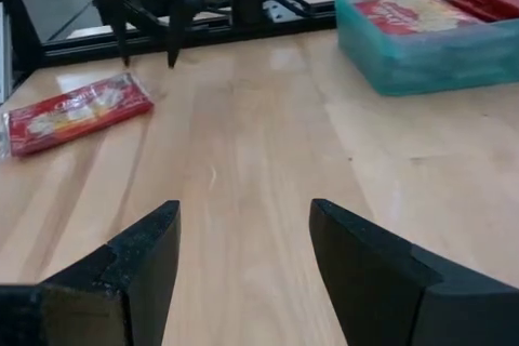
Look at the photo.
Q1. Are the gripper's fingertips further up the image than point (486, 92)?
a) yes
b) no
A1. b

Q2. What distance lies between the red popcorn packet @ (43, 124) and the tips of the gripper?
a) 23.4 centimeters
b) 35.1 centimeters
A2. b

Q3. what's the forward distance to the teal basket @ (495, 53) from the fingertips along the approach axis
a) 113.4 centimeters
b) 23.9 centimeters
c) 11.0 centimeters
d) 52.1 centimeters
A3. b

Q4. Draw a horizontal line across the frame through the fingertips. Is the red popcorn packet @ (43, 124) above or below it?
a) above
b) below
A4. a

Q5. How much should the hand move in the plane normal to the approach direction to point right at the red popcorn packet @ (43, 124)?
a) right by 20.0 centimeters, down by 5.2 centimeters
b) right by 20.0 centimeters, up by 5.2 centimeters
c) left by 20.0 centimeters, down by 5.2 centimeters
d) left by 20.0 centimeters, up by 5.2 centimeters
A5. c

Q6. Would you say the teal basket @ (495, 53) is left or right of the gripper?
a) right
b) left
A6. a

